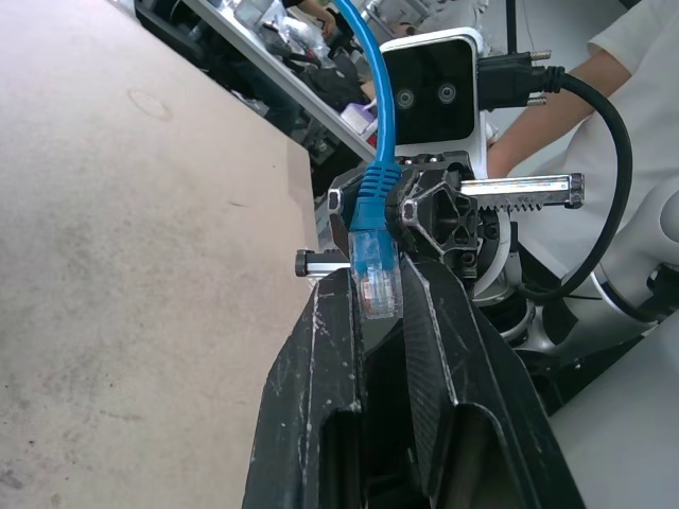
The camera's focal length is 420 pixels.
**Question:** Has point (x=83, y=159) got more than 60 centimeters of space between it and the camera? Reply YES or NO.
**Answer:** NO

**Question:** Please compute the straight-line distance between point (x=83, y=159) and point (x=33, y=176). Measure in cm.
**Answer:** 4.6

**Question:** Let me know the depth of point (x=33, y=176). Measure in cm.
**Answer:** 25.7

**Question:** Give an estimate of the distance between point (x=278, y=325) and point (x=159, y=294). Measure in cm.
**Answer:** 9.4

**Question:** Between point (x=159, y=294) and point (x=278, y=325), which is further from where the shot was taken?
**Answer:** point (x=278, y=325)

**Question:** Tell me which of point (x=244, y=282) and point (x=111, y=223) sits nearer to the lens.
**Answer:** point (x=111, y=223)

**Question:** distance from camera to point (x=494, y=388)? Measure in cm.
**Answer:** 6.1

